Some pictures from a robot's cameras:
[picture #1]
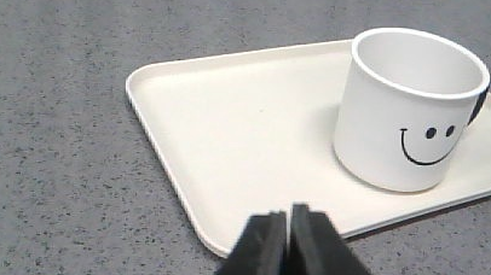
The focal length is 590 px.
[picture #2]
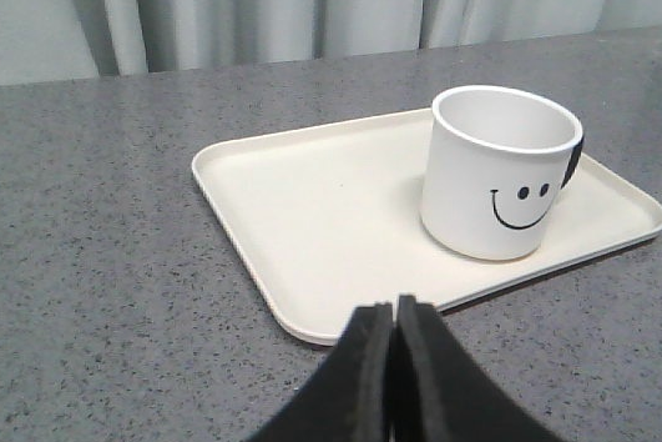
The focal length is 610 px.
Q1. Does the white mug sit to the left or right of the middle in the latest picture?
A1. right

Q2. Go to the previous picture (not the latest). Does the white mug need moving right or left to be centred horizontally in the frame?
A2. left

